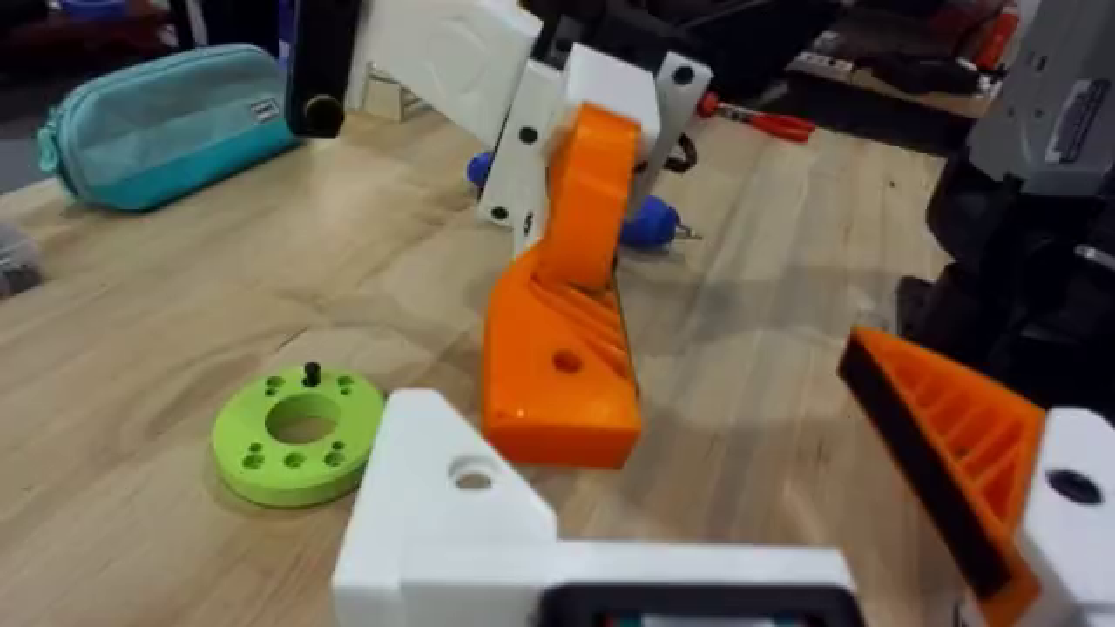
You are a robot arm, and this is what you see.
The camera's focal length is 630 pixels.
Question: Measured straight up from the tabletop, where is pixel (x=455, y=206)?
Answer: 0 millimetres

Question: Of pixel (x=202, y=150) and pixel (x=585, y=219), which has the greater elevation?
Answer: Pixel (x=585, y=219)

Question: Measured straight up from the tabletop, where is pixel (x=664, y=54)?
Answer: 225 millimetres

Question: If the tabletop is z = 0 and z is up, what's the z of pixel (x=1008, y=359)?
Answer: 59 millimetres

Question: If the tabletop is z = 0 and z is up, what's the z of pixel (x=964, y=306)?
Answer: 72 millimetres

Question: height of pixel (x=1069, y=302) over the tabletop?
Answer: 107 millimetres

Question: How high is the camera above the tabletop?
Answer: 284 millimetres

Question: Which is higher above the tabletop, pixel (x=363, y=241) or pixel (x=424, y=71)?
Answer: Pixel (x=424, y=71)

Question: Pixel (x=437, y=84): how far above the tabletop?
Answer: 192 millimetres

